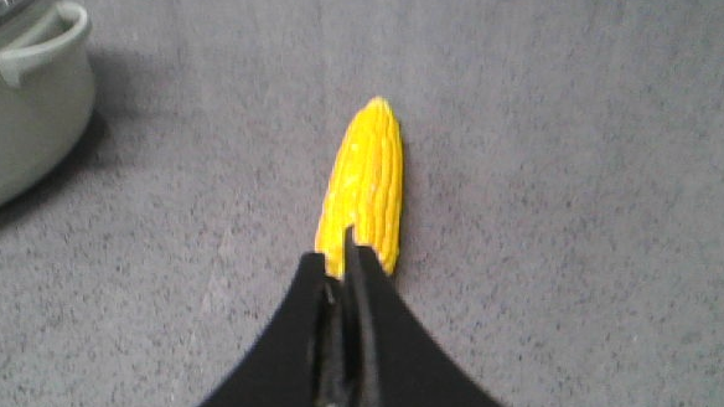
Reading the picture as a north-up map, is the corn further north than the pot handle?
Answer:
no
If the image were rotated by 180 degrees, would the corn lie to the left or right of the pot handle?
Answer:
left
If this photo were printed on thin paper, held up to a light and viewed from the back, on which side would the pot handle be: right or left?
Answer:
right
